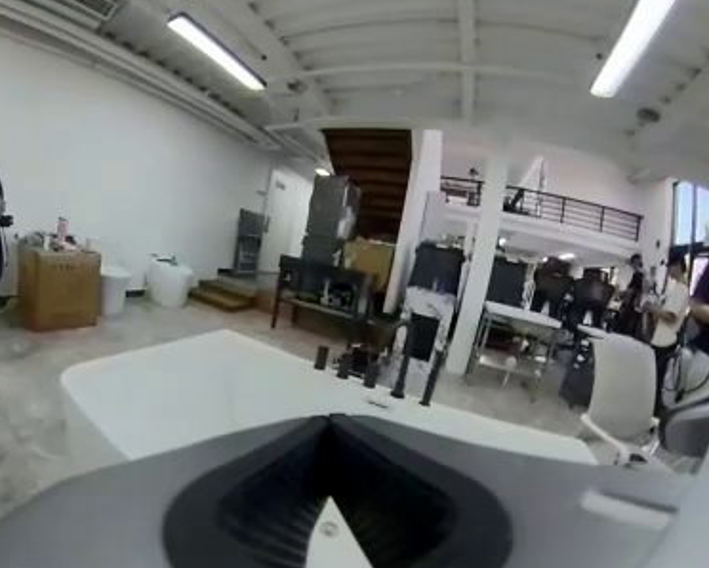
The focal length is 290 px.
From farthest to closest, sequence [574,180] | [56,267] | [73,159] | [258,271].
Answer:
1. [574,180]
2. [258,271]
3. [73,159]
4. [56,267]

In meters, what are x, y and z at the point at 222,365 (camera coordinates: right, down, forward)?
(-0.536, 0.336, 1.072)

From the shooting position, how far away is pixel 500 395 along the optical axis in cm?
262.0

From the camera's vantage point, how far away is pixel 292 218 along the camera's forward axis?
5842mm

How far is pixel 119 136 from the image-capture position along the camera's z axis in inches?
89.33

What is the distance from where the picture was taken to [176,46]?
2.155 m

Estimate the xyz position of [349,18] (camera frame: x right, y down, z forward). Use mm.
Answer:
(20, -2141, 1815)

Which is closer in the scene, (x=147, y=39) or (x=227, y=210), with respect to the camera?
(x=147, y=39)

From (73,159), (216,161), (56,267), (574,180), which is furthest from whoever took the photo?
(574,180)

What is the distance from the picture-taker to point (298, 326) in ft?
11.214

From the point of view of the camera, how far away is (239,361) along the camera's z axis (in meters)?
1.092

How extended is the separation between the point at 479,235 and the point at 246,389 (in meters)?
2.702

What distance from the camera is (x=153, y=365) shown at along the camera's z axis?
79.3cm

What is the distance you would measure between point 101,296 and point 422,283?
3.401 metres

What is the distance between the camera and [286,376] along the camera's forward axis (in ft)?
3.381

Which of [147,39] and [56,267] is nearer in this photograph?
[56,267]

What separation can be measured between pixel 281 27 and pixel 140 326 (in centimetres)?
301.5

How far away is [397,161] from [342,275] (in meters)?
2.106

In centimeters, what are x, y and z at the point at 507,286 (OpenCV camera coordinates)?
(169.9, 3.4, 303.3)

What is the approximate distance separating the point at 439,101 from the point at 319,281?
98.79 inches

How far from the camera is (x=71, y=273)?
1.623 metres

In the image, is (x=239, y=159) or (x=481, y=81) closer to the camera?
(x=481, y=81)

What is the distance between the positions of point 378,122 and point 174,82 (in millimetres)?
2374
